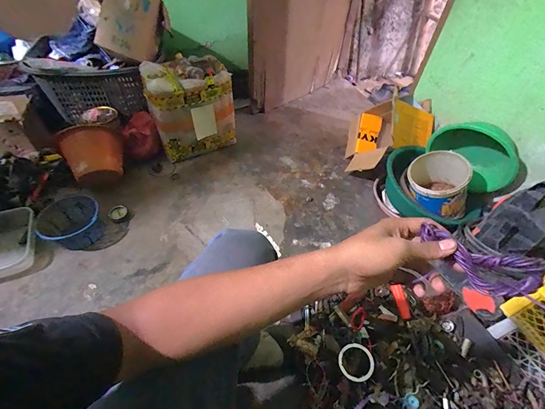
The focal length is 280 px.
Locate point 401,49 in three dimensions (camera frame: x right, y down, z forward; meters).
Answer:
(0.903, -1.080, 1.958)

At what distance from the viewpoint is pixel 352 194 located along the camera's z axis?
1.176 meters

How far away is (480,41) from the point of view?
93.8cm

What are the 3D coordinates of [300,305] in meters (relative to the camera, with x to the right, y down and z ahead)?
(0.032, 0.115, 0.320)

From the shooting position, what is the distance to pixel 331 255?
0.304 m

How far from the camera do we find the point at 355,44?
179.3 centimetres

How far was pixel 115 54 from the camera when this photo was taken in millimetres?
1126

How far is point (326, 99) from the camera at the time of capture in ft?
5.383

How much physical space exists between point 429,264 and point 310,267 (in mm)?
862

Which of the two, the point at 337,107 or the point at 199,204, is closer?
the point at 199,204

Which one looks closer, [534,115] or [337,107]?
[534,115]

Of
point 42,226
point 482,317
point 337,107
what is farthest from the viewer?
point 337,107

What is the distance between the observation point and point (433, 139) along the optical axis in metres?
0.983

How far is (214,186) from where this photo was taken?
1144 millimetres

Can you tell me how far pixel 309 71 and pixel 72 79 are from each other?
3.787ft

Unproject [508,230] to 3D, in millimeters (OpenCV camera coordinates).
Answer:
(580, 63, 688)

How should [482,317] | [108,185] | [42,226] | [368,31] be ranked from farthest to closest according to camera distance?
1. [368,31]
2. [108,185]
3. [42,226]
4. [482,317]

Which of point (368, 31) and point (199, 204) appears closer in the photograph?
point (199, 204)

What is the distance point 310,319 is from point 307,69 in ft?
4.430

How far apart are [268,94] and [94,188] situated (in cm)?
94.9

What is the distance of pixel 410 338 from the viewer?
75.0 centimetres

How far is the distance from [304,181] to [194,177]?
46.9 cm

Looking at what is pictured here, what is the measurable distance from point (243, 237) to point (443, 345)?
0.667 metres
